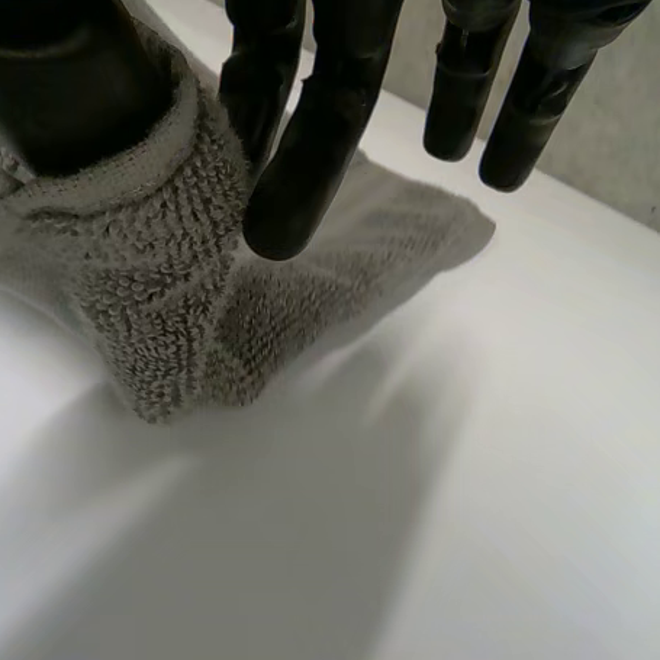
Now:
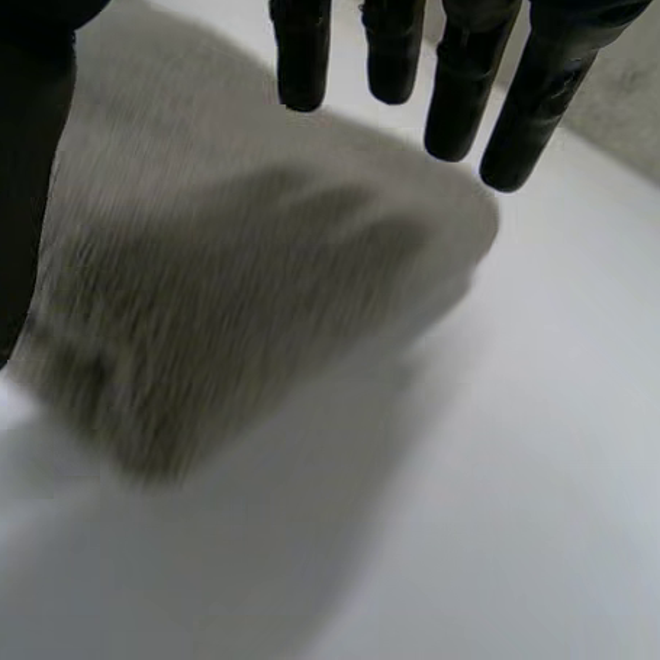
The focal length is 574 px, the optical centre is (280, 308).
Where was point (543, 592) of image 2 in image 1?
[451, 628]
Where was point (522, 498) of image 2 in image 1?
[425, 524]
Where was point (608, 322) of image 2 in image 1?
[511, 322]
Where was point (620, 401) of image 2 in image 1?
[526, 403]
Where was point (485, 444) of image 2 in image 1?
[382, 470]
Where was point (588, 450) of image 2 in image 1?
[495, 461]
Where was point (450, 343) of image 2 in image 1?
[342, 364]
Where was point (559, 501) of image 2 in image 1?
[465, 522]
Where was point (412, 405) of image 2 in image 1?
[301, 437]
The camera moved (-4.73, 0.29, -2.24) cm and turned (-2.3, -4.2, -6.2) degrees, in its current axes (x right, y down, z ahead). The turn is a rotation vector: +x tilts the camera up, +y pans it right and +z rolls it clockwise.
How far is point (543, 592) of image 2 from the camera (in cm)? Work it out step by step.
Same point in image 1: (451, 628)
Lens distortion: small
Without the rotation = (451, 628) rotated by (2.3, 4.2, 6.2) degrees = (459, 624)
Shift in x = 459 − 543 = -84 px
Pixels from centre = 459 − 280 = 179 px
Depth = (focal length × move right − pixels from centre × move ahead) / shift = (574 × (-4.73) − 179 × (-2.24)) / (-84) = (-2715.02 − (-400.96)) / (-84) = -2314.06 / (-84) = 27.5 cm
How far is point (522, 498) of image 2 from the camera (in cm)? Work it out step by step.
Same point in image 1: (425, 524)
Lens distortion: small
Without the rotation = (425, 524) rotated by (2.3, 4.2, 6.2) degrees = (445, 519)
Shift in x = 445 − 522 = -77 px
Pixels from centre = 445 − 280 = 165 px
Depth = (focal length × move right − pixels from centre × move ahead) / shift = (574 × (-4.73) − 165 × (-2.24)) / (-77) = (-2715.02 − (-369.6)) / (-77) = -2345.42 / (-77) = 30.5 cm
